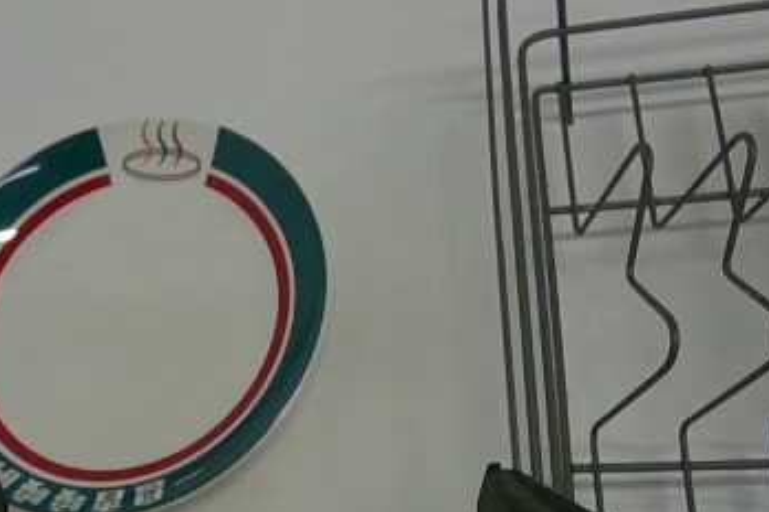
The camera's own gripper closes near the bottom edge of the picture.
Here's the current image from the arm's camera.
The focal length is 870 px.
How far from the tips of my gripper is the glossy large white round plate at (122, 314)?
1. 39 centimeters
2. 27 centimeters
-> 2.
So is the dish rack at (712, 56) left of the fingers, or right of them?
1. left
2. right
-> 2.
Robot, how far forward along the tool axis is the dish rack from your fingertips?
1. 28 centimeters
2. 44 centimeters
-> 1.
